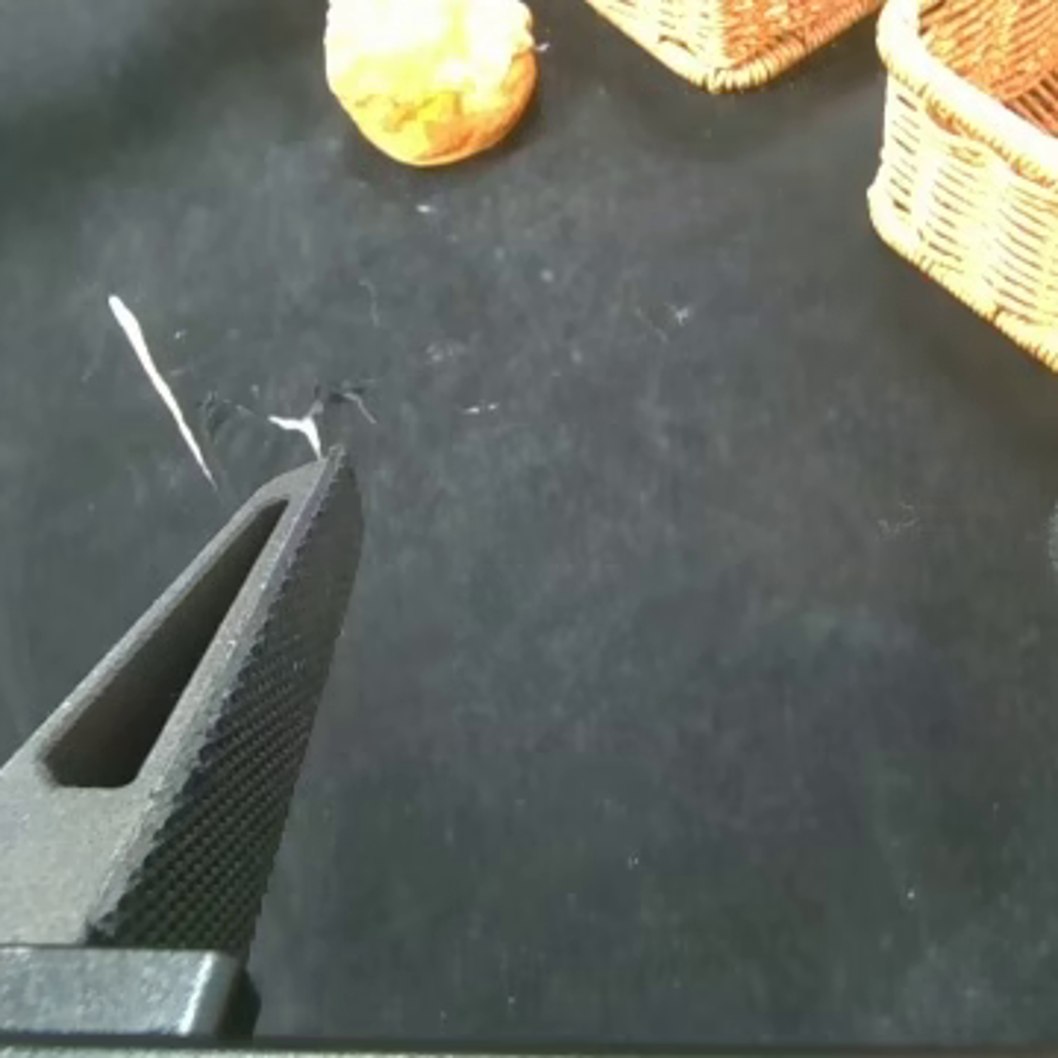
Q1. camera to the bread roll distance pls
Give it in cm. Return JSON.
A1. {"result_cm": 34.3}

